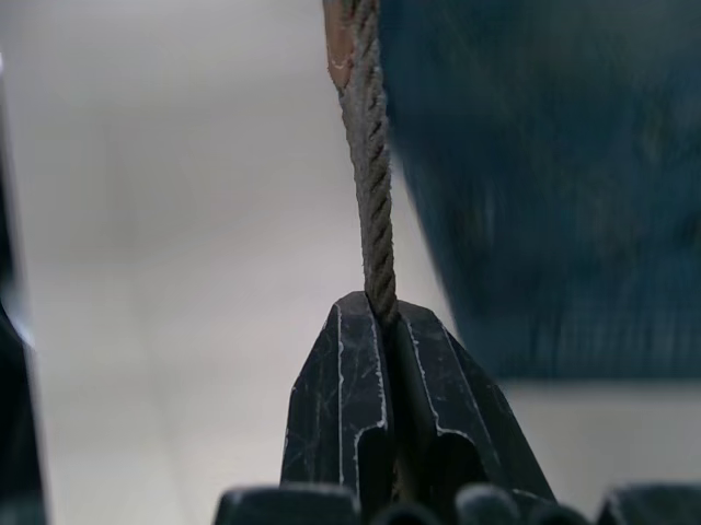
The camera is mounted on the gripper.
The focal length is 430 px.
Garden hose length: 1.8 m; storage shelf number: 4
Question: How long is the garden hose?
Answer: 1.8 m

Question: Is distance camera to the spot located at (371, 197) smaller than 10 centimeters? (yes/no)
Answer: Yes.

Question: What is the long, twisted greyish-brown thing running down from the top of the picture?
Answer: A piece of rope

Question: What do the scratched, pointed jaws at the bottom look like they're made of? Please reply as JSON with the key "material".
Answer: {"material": "metal"}

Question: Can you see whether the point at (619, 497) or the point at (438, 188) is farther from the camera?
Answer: The point at (438, 188).

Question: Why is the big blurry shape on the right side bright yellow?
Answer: The big blurry shape on the right is actually dark blue, not yellow.

